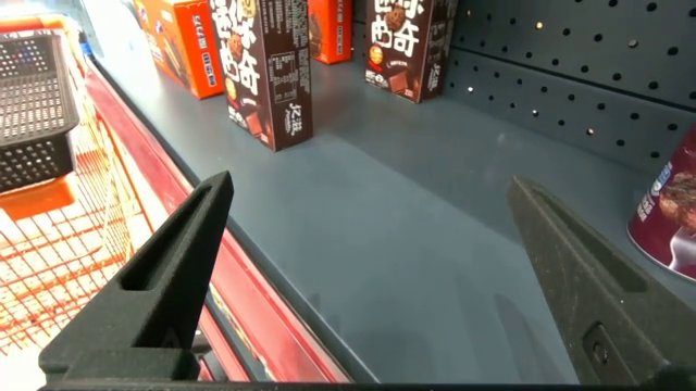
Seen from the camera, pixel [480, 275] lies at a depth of 228 mm.
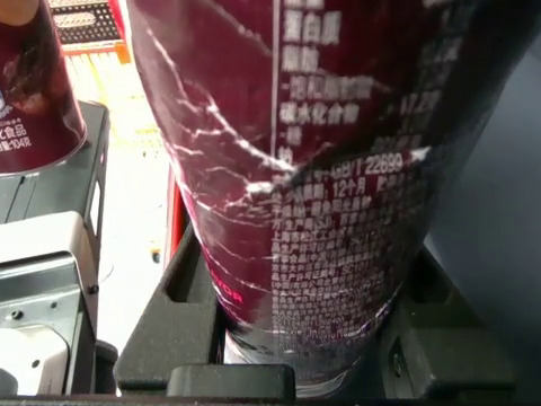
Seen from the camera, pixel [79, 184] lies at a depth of 427 mm.
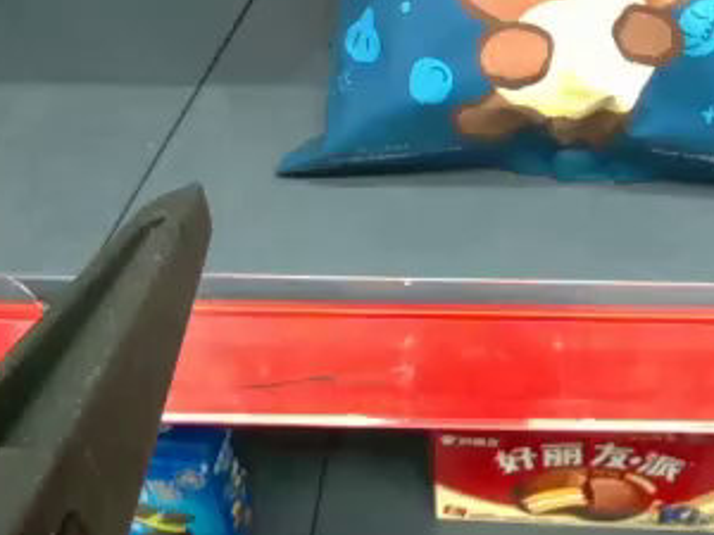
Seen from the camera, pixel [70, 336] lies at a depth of 95 mm.
